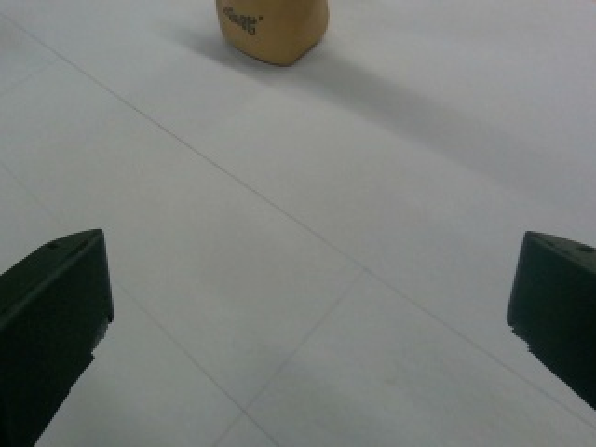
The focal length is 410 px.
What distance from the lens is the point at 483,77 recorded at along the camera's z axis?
28.8cm

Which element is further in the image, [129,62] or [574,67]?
[129,62]

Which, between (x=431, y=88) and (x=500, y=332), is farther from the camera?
(x=431, y=88)

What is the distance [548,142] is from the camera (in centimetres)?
25.6

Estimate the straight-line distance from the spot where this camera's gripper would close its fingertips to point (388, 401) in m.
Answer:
0.109

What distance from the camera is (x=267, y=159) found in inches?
10.12

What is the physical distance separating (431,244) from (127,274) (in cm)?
16.7

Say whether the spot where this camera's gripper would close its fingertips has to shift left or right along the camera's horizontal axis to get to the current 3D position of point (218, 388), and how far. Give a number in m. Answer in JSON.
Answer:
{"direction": "left", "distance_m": 0.038}

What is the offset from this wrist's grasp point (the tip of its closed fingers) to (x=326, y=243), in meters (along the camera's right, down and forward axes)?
(0.014, 0.004, 0.112)

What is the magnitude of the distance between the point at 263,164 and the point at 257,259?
0.217 ft

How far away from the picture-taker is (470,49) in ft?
0.999

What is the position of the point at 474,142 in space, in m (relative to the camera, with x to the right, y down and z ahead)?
(0.109, -0.050, 0.258)

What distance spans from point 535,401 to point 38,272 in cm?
20.0

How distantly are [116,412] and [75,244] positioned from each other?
0.456ft

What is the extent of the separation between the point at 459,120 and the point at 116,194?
22.4 cm

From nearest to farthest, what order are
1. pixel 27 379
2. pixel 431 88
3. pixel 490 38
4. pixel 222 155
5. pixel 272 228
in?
pixel 27 379, pixel 272 228, pixel 222 155, pixel 431 88, pixel 490 38

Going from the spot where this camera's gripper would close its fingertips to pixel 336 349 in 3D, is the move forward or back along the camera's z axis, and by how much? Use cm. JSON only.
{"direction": "forward", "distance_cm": 8.3}

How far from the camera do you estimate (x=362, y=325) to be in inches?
7.92

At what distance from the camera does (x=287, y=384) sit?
0.616 feet

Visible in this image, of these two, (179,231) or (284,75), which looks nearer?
(179,231)

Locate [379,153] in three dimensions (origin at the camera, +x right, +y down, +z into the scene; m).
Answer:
(0.050, -0.044, 0.256)

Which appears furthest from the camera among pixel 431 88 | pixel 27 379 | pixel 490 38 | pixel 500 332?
pixel 490 38

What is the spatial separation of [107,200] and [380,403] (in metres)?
0.193

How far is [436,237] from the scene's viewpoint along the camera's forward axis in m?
0.225

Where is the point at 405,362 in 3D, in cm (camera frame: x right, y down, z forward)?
(4.9, 6.5, 19.2)

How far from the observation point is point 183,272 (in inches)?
8.59

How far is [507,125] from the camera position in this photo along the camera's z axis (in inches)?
10.42
